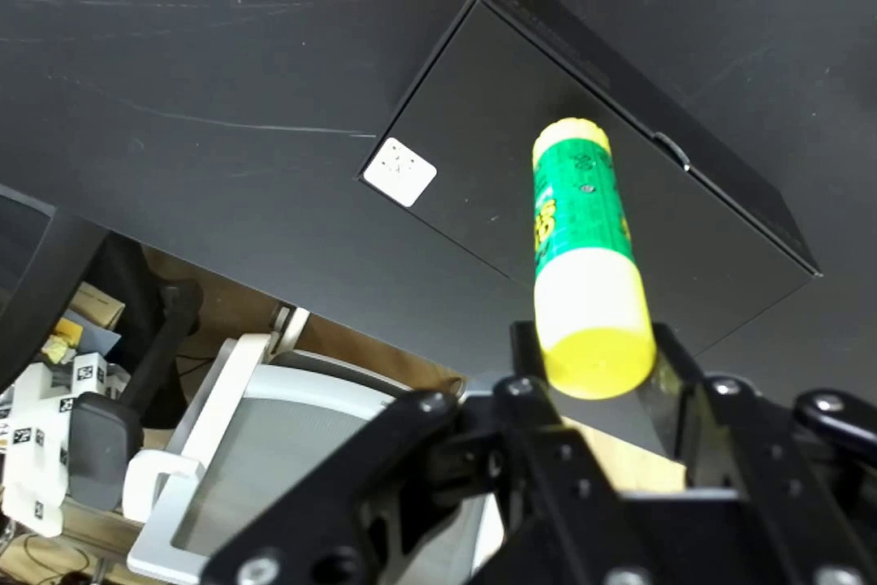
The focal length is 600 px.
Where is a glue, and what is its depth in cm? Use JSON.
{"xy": [584, 201], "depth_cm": 18.6}
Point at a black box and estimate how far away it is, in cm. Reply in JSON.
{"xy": [465, 155], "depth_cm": 25.7}
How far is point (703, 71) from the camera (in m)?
0.298
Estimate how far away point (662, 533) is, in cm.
8.8
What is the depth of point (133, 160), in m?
0.372
